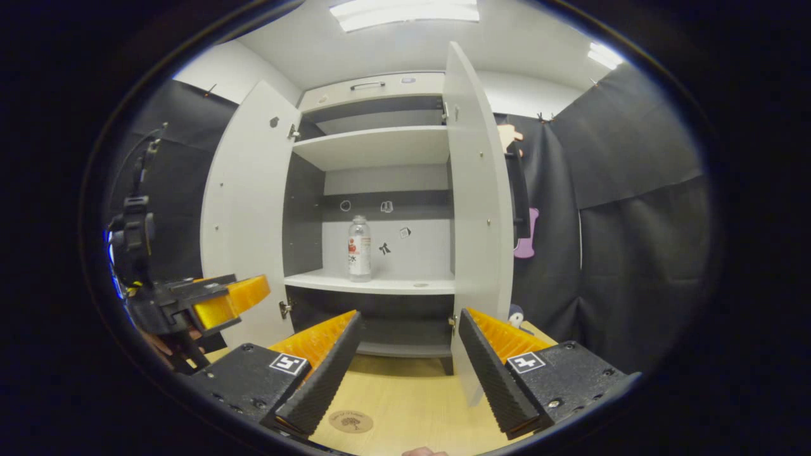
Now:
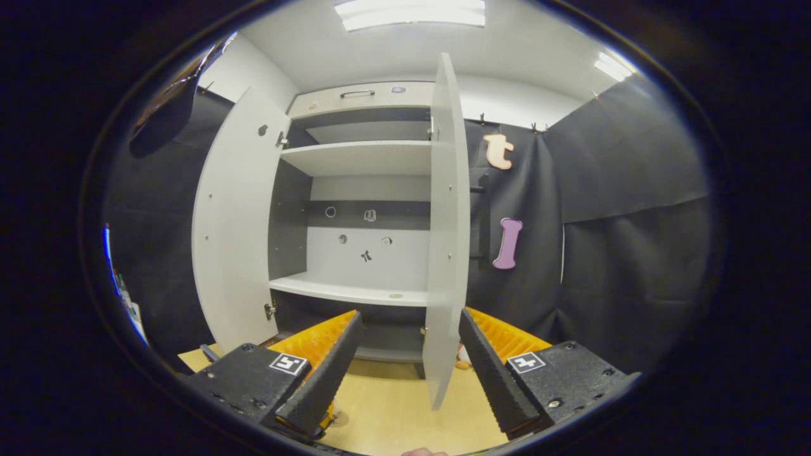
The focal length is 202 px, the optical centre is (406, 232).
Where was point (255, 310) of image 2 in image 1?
[269, 309]
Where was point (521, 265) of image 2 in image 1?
[540, 253]
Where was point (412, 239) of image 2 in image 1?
[431, 228]
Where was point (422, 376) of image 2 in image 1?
[450, 372]
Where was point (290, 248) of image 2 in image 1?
[305, 244]
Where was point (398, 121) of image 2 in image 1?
[409, 110]
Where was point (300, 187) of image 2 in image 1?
[313, 182]
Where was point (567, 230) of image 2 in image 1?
[582, 216]
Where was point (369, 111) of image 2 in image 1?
[380, 101]
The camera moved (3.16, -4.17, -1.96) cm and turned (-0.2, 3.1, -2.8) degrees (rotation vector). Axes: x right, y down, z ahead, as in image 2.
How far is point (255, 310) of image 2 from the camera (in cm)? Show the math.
Match in image 1: (269, 309)
Lens distortion: too large to triangulate
Depth by eye ~ 41.6 cm
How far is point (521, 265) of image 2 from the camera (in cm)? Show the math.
Match in image 1: (540, 253)
Lens distortion: too large to triangulate
Depth by eye ~ 93.0 cm
